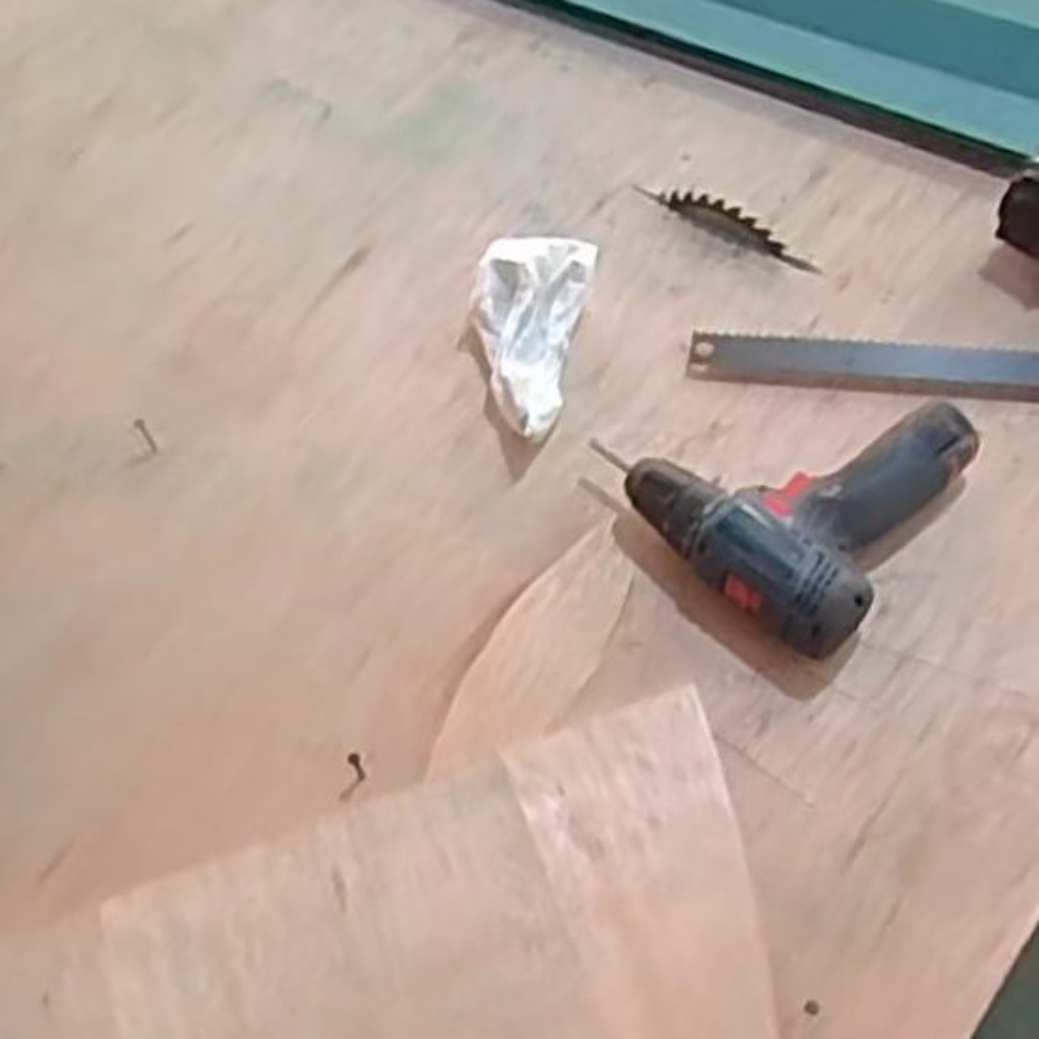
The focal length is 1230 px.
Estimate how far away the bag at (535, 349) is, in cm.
84.5
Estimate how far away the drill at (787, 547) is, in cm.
76.2
